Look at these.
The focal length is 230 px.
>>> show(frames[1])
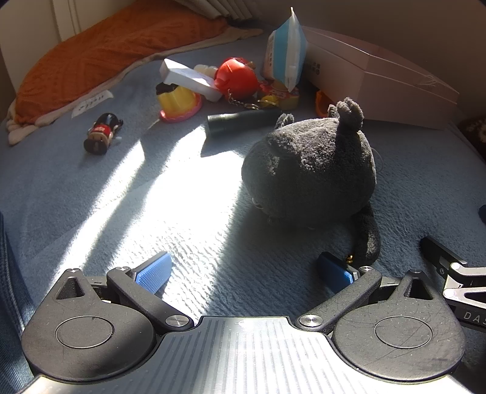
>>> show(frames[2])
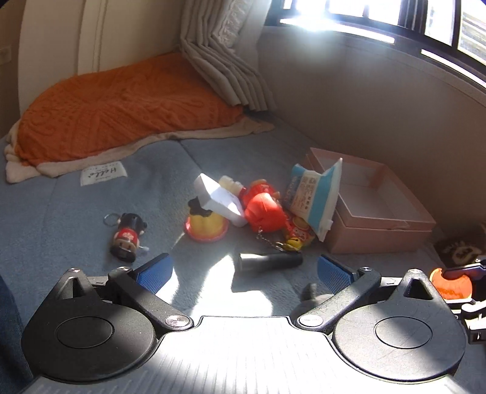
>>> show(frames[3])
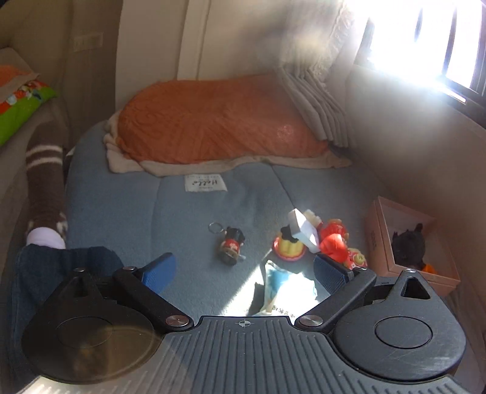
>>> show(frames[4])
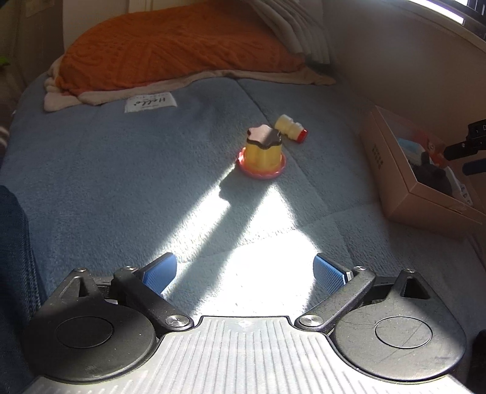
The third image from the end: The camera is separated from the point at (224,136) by 510 mm.
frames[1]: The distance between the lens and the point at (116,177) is 176 mm.
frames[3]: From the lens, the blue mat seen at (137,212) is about 364 mm away.
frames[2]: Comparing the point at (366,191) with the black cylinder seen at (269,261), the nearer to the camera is the black cylinder seen at (269,261).
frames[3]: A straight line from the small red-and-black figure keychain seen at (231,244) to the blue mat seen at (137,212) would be 179 mm long.
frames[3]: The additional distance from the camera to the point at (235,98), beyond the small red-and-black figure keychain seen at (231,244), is 317 mm.
